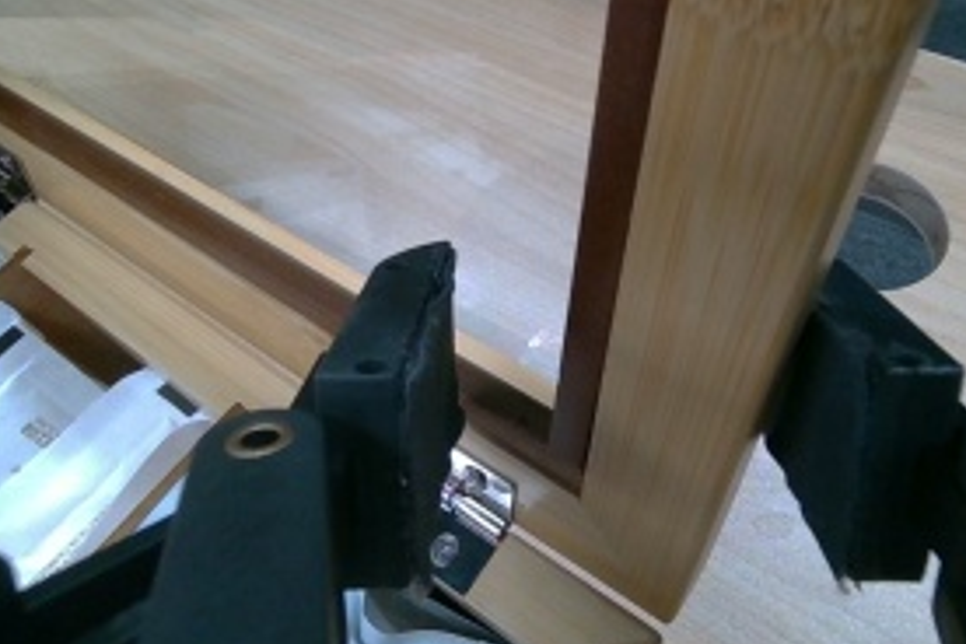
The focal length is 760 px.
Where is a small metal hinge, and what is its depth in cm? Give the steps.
Position in the image: (477, 498)
Edges: (455, 588), (487, 470)
Size in the image = sqrt((487 - 455)^2 + (588 - 470)^2) = 122 px
Physical size ≈ 1.8 cm
Depth = focal length * physical size / size in the image = 760 * 1.8 / 122 = 11.2 cm
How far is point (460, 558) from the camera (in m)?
0.118
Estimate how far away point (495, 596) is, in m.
0.113
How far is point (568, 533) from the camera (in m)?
0.112
